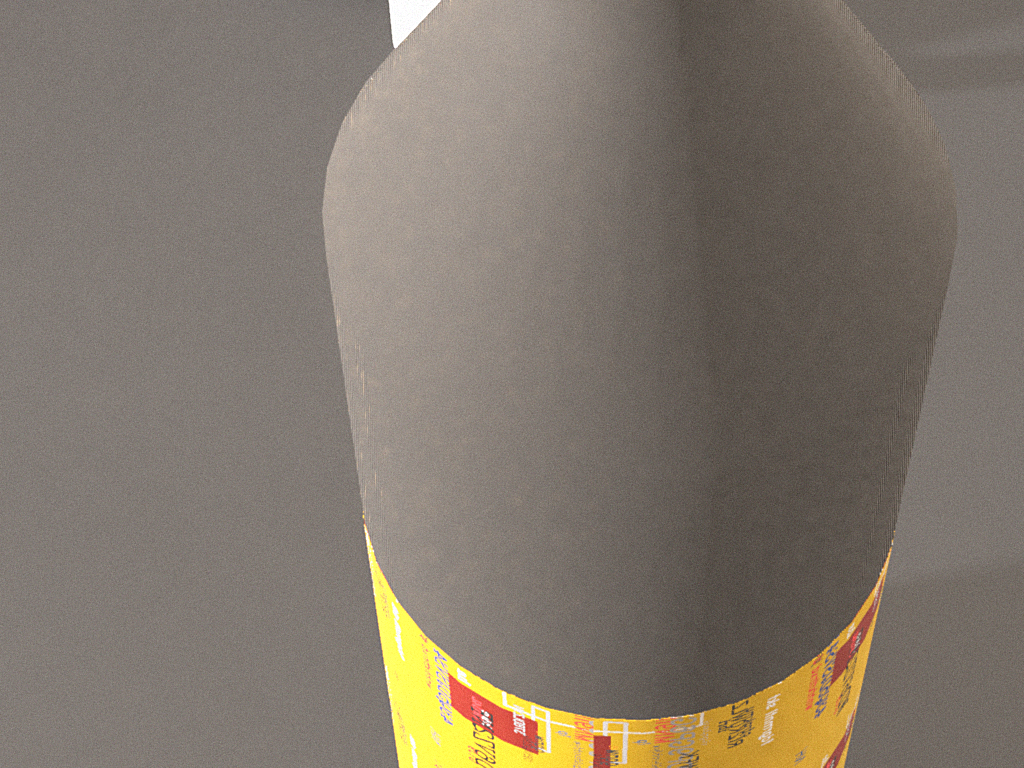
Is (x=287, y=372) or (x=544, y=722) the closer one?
(x=544, y=722)

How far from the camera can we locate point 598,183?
1.070 ft

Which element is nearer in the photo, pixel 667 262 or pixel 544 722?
pixel 667 262

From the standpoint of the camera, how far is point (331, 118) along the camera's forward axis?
0.668 metres

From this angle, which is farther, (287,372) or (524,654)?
(287,372)

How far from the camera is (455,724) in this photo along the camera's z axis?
1.450 feet

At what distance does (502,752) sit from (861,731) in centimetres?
16.2

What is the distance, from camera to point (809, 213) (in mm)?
335

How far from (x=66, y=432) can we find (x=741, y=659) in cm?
26.2

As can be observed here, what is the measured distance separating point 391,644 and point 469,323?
0.393ft

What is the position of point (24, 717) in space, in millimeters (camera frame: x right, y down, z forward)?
(-107, 73, 585)

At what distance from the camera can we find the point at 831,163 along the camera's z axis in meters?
0.336

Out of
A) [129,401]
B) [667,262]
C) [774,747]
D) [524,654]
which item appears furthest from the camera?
[129,401]

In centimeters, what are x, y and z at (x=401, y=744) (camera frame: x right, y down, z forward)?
(-2.0, 6.7, 49.3)

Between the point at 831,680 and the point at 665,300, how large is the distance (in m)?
0.122

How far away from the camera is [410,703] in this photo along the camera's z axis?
458mm

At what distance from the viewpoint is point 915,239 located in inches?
13.92

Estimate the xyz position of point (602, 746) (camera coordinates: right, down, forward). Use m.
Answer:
(0.014, 0.058, 0.423)

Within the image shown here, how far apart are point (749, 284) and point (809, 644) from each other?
0.094 meters

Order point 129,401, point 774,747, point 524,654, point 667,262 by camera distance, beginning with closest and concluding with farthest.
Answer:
point 667,262
point 524,654
point 774,747
point 129,401

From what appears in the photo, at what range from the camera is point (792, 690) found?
0.423 m

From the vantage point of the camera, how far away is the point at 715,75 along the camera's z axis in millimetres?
319

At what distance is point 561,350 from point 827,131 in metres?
0.043
